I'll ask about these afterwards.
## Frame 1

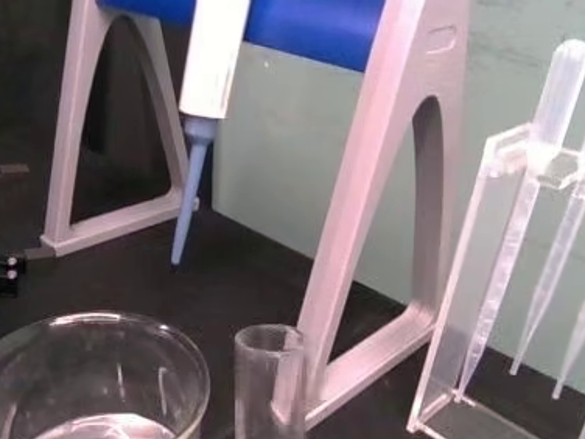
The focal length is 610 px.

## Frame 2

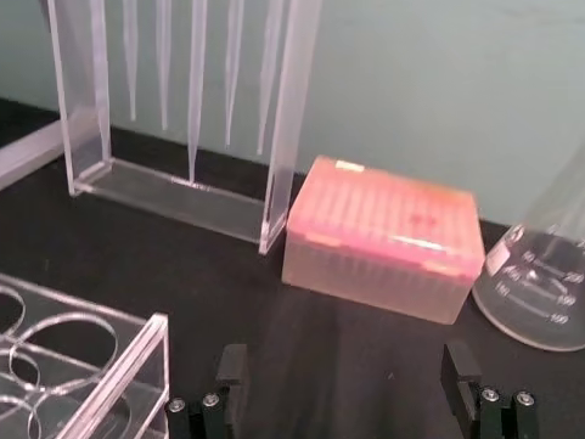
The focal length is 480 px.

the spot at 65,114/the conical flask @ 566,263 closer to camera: the conical flask @ 566,263
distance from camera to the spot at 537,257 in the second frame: 0.272 m
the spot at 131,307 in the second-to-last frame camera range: 0.470 m
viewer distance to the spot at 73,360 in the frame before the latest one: 0.263 m
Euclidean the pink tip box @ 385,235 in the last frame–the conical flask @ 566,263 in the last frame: 0.102 m
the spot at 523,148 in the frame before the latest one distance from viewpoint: 0.307 m
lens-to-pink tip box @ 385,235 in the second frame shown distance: 0.283 m
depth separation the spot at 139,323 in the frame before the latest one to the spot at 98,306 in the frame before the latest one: 0.206 m
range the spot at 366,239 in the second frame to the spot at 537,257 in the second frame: 0.099 m
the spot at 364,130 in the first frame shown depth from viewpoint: 0.315 m
